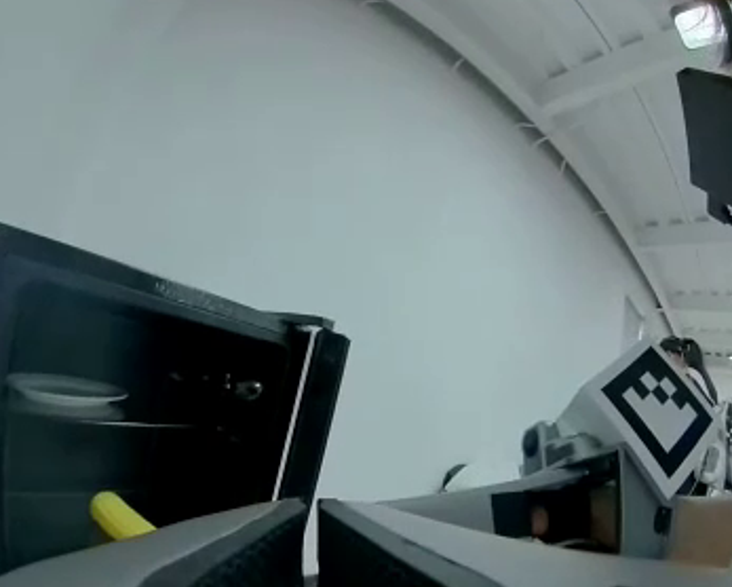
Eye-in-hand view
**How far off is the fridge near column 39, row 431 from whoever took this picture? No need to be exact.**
Roughly 32 centimeters from the viewpoint.

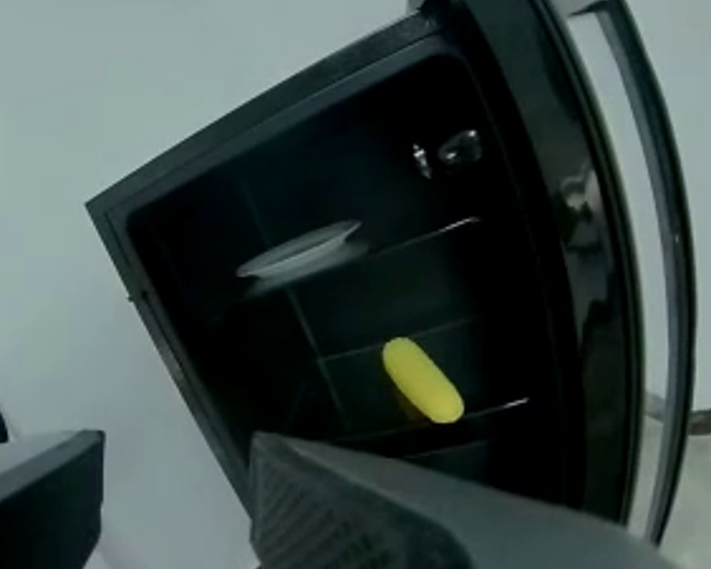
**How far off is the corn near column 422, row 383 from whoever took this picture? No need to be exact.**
Roughly 48 centimeters from the viewpoint.

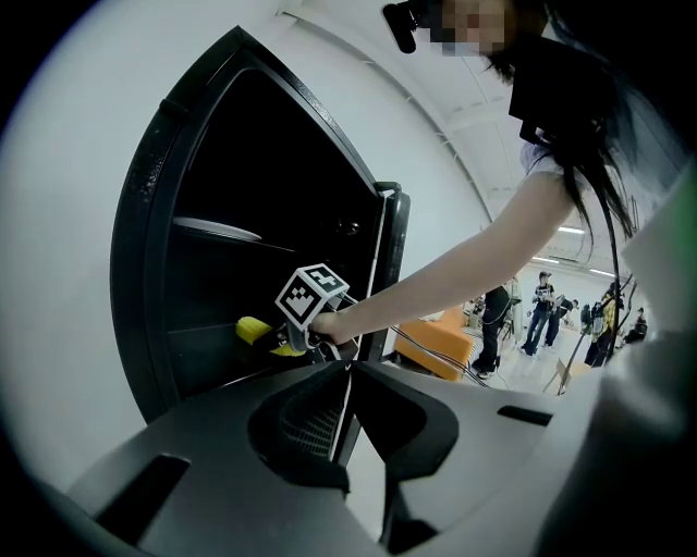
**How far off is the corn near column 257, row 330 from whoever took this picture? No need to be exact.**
Roughly 30 centimeters from the viewpoint.

